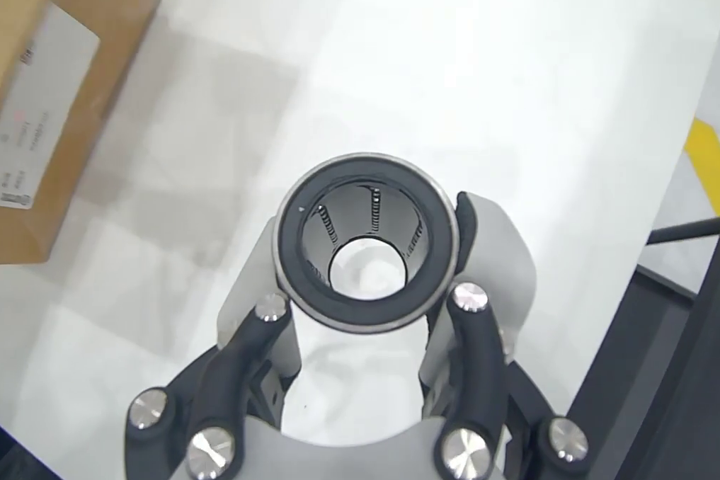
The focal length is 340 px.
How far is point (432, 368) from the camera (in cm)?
8.9
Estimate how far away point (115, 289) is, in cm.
23.9
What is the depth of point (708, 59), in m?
0.21
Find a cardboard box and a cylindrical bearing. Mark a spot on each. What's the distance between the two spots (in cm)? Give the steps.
Cardboard box: pixel (36, 7), depth ~ 9.0 cm
Cylindrical bearing: pixel (357, 196), depth ~ 10.6 cm
Offset in the image plane ~ 10.9 cm
Depth offset = 10.6 - 9.0 = 1.6 cm
Distance = sqrt(offset in the image plane**2 + depth offset**2) = sqrt(10.9**2 + 1.6**2) = 11.0 cm
